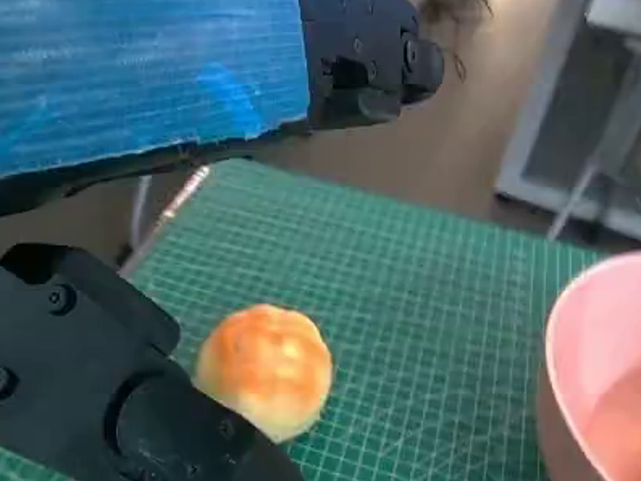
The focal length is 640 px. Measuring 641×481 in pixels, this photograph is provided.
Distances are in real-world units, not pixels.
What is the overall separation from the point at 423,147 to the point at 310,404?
138.9 cm

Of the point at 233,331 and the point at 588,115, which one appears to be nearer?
the point at 233,331

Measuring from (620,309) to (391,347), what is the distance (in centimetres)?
13.9

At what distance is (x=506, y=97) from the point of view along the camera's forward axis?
1.890 metres

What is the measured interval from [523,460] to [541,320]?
0.117 metres

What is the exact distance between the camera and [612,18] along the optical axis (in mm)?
975

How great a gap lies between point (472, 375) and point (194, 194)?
0.252 m

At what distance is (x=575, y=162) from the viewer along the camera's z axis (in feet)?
4.066

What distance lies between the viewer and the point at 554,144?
1.240 meters

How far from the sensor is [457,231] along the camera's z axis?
0.508 meters

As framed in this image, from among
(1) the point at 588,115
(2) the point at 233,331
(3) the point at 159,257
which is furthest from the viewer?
(1) the point at 588,115

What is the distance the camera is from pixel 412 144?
5.473 ft

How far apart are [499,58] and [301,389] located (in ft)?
6.357

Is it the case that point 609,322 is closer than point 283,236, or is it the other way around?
point 609,322

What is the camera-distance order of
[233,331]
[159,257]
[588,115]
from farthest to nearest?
[588,115] → [159,257] → [233,331]

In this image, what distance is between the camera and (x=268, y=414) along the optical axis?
33.0 cm

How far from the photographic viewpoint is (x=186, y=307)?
415 millimetres

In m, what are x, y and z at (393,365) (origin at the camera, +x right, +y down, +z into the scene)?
(0.046, 0.079, 0.400)

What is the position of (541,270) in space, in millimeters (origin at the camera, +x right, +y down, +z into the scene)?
(169, 23, 484)

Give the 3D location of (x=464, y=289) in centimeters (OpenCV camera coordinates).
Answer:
(10.4, 3.6, 45.9)

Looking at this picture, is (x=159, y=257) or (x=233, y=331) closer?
(x=233, y=331)

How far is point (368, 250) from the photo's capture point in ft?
1.566

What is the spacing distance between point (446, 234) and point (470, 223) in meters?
0.028
